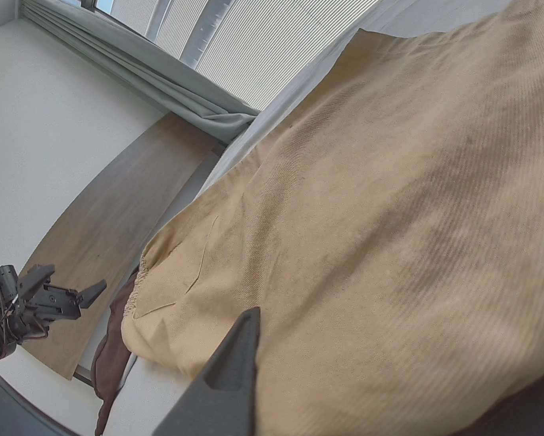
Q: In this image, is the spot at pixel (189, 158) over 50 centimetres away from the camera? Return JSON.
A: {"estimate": true}
